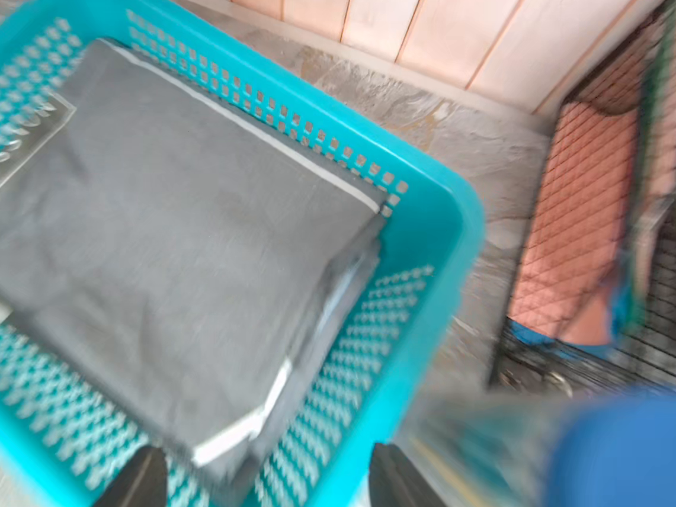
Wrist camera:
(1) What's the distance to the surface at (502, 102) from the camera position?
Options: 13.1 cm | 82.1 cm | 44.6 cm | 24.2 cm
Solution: 44.6 cm
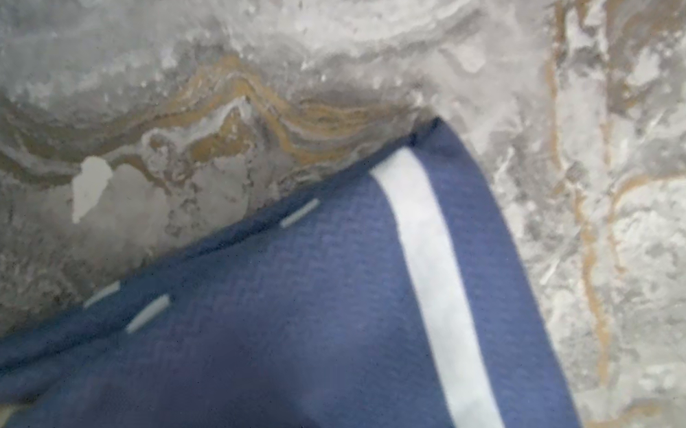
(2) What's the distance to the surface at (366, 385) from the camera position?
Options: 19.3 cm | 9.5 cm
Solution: 9.5 cm
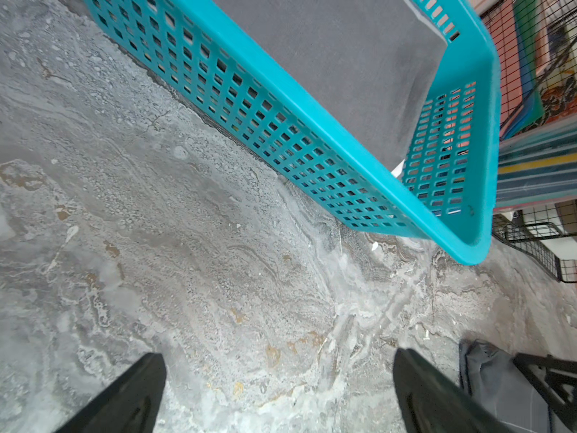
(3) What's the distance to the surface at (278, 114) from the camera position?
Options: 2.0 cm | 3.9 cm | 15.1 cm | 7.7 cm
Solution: 15.1 cm
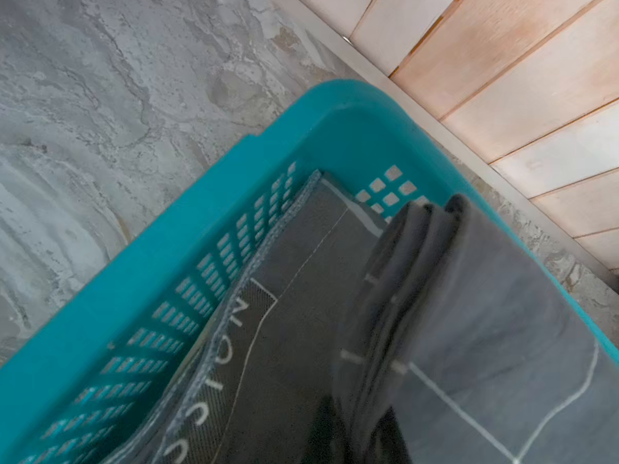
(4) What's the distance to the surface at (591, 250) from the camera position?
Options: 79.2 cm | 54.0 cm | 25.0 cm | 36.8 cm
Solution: 36.8 cm
